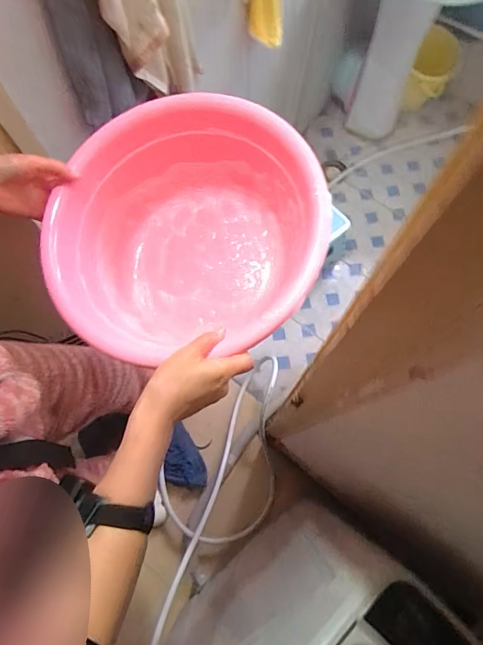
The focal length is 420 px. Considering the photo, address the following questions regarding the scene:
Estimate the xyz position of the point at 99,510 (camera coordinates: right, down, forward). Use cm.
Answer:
(-12.7, 16.8, 38.0)

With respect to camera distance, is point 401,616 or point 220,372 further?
point 401,616

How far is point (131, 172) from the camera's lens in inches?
25.03

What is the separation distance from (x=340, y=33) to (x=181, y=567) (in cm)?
147.2

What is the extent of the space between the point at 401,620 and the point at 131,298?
558 mm

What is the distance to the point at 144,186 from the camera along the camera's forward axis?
0.66 m

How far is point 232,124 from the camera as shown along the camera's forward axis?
1.897 ft

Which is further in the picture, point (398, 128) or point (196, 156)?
point (398, 128)

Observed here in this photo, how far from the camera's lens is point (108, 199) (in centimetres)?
65.0

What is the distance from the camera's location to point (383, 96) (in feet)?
4.97

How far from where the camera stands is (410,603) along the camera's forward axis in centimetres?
51.2

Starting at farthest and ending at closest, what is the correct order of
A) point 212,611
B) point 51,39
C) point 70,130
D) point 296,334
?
point 296,334 > point 212,611 > point 70,130 > point 51,39

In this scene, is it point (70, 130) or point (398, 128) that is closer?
point (70, 130)

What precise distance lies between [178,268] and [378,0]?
978 mm

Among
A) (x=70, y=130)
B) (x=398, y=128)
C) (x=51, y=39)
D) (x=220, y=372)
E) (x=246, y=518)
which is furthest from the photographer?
(x=398, y=128)

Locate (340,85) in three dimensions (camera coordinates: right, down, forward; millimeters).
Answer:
(357, -856, 1529)

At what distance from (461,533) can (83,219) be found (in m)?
0.72

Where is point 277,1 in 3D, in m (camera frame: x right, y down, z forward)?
(0.071, -0.632, 0.835)

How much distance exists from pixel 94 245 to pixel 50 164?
0.14 metres

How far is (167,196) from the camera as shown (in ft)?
2.24

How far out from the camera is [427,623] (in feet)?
1.66

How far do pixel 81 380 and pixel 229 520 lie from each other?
74.1cm

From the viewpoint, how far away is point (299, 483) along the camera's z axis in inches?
47.96
